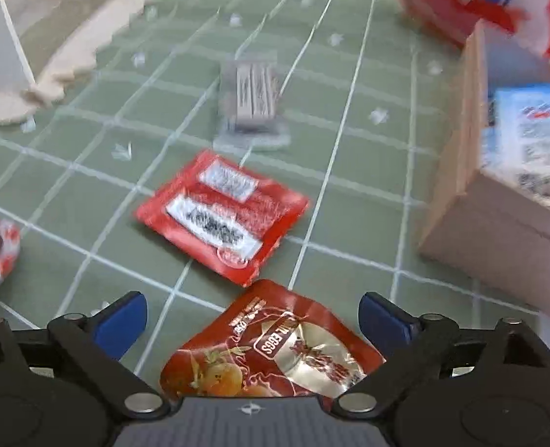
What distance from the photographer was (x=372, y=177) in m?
0.21

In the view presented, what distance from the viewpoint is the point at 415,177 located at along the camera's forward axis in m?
0.22

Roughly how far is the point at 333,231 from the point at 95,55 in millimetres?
263

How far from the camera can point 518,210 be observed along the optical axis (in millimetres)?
135

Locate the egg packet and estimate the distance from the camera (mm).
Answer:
(275,353), 139 mm

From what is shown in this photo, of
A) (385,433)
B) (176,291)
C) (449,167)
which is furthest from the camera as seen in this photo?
(449,167)

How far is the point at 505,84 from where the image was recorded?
0.25 metres

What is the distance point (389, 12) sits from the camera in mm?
359

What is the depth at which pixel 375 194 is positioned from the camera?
0.21m

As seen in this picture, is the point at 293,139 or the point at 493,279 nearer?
the point at 493,279

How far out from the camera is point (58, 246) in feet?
0.56

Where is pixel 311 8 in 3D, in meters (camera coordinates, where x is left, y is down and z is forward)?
(-0.043, -0.233, 0.345)

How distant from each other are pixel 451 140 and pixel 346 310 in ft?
0.41

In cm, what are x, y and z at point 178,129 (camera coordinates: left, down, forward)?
(6.2, -6.1, 22.5)

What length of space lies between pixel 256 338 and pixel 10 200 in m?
0.17

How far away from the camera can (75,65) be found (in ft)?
0.86

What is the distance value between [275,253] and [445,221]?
0.09 m

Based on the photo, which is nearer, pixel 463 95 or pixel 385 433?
pixel 385 433
